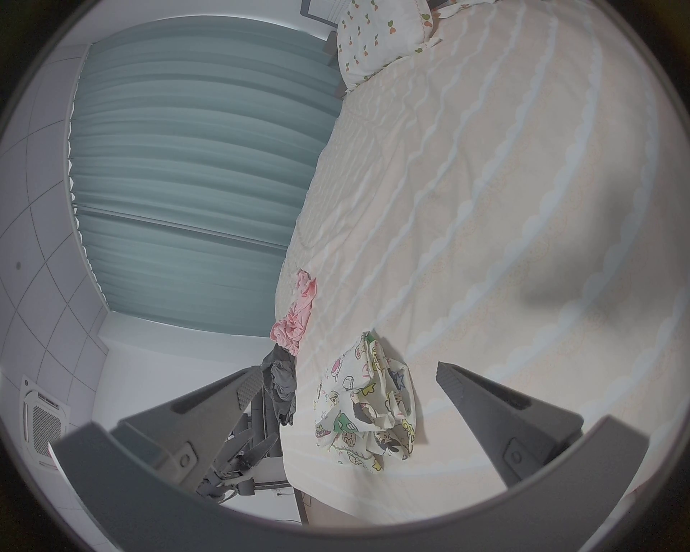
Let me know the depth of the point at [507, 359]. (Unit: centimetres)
13 cm.
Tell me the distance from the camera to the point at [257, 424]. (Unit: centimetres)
171 cm.
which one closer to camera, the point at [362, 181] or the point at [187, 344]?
The point at [362, 181].
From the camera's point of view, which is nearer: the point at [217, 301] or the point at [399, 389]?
The point at [399, 389].
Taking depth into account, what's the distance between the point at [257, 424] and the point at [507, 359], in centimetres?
259 cm.
